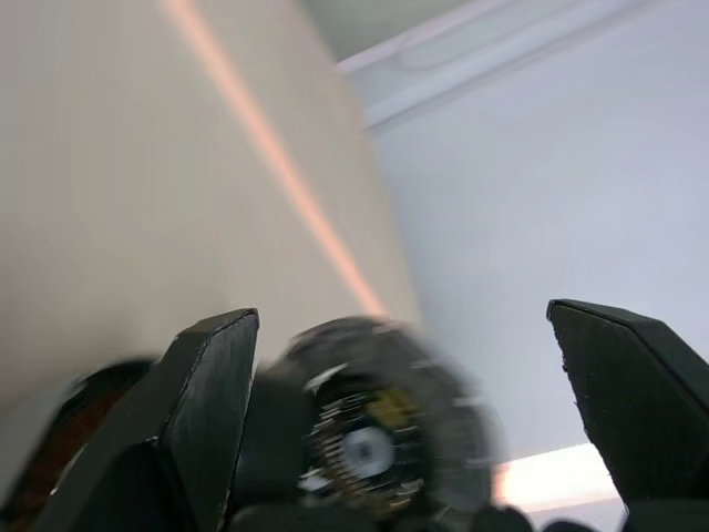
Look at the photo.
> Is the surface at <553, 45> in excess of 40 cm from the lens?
yes
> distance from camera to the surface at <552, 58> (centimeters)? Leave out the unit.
89
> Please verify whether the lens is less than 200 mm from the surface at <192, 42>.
no
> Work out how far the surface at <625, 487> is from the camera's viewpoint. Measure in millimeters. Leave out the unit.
77
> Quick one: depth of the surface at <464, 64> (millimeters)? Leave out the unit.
934
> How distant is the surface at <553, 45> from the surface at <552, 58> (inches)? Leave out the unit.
1
